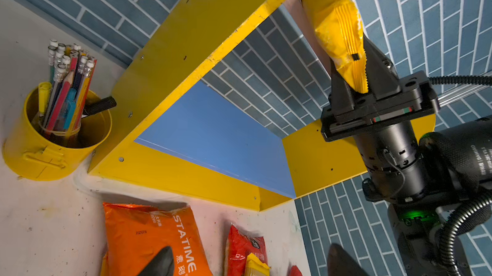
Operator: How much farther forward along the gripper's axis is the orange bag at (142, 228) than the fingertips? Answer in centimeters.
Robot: The orange bag at (142, 228): 17.5 centimeters.
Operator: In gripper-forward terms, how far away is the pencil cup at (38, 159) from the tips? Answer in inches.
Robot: Roughly 6.3 inches ahead of the tips.
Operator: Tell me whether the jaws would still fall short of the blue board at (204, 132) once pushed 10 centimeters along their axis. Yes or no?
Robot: Yes.
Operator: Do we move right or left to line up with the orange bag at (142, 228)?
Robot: For the orange bag at (142, 228), it's left.
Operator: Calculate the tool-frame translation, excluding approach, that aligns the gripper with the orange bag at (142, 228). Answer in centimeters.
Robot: The alignment correction needed for the orange bag at (142, 228) in the gripper's own frame is 16.7 centimeters to the left and 18.9 centimeters down.
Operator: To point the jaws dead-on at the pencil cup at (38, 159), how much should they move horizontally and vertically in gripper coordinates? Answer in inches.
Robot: The sideways and vertical offset from the gripper's axis to the pencil cup at (38, 159) is 10.1 inches to the left and 2.1 inches down.
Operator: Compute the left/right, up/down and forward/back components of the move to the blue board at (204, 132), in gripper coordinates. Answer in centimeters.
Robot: In the gripper's frame, the offset from the fingertips to the blue board at (204, 132) is 8.6 centimeters to the left, 10.1 centimeters down and 31.9 centimeters forward.
